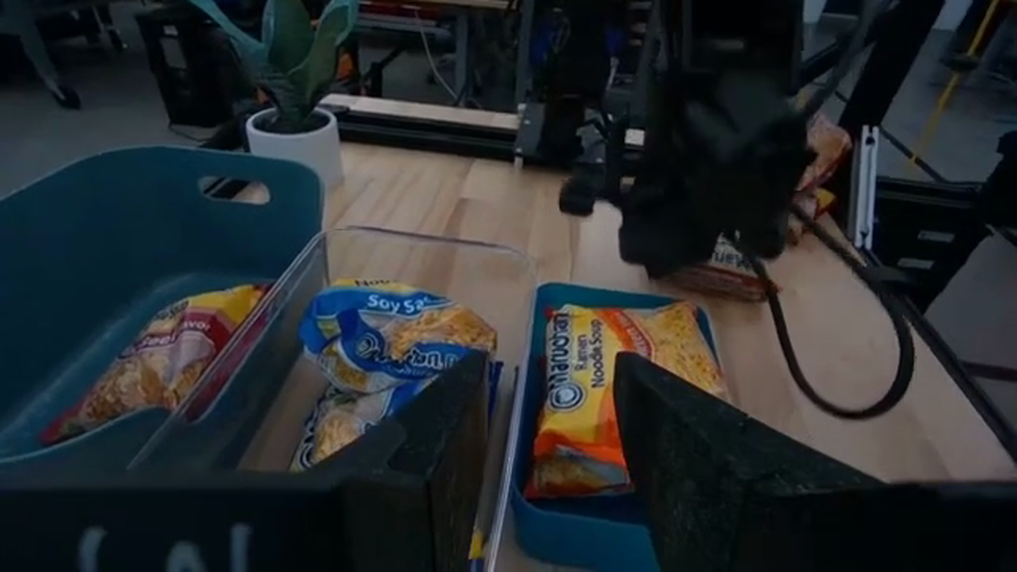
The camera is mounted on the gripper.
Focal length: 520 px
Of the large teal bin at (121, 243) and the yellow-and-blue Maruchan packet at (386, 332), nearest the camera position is the yellow-and-blue Maruchan packet.
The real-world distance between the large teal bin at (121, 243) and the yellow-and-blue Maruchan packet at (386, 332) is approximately 26.2 centimetres.
